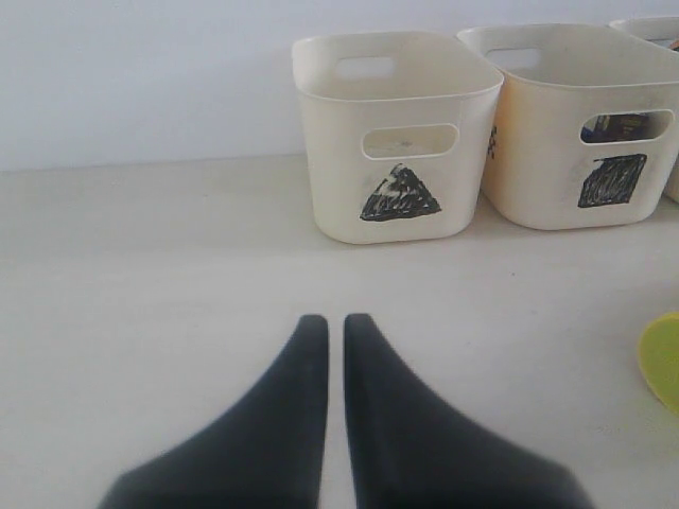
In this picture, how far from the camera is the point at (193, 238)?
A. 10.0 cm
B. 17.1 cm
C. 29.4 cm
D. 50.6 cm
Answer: D. 50.6 cm
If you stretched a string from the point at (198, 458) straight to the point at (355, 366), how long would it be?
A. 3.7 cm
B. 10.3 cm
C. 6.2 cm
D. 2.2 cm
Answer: A. 3.7 cm
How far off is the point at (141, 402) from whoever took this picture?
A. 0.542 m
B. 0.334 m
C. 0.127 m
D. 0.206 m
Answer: B. 0.334 m
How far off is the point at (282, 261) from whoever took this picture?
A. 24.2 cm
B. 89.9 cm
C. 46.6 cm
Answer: C. 46.6 cm
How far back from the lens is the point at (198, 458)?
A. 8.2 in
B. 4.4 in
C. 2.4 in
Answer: C. 2.4 in
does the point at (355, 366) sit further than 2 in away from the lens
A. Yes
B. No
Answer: A. Yes
